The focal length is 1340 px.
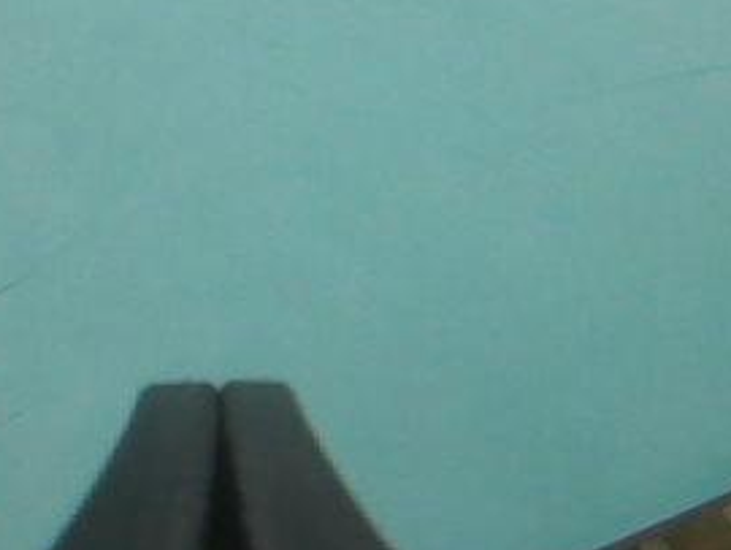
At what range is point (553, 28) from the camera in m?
0.326

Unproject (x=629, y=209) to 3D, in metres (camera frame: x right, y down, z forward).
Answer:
(0.061, -0.016, 0.321)

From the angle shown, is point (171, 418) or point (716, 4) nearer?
point (171, 418)

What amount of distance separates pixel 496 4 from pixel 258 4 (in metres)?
0.061

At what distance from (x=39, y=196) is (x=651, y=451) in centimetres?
14.3

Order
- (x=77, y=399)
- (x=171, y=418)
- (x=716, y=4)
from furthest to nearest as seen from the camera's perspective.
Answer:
(x=716, y=4), (x=77, y=399), (x=171, y=418)

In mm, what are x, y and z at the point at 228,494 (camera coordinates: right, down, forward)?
(-10, 16, 98)

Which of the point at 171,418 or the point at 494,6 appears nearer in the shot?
the point at 171,418

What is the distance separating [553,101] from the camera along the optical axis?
32.1 centimetres

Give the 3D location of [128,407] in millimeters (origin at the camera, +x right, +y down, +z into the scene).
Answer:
(-47, 26, 265)

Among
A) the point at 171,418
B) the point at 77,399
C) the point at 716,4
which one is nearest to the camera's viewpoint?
the point at 171,418

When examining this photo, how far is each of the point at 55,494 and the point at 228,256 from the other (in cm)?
6.0

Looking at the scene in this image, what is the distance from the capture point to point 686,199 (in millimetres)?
327

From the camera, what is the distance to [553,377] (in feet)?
0.990

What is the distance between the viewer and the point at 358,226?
293mm

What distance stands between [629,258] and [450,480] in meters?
0.070

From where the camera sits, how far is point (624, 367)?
1.015 ft

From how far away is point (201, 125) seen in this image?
0.936 feet

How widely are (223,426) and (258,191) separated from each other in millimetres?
183

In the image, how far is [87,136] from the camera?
10.83 inches

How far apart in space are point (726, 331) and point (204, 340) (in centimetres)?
12.4

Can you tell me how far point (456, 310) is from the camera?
0.297 meters
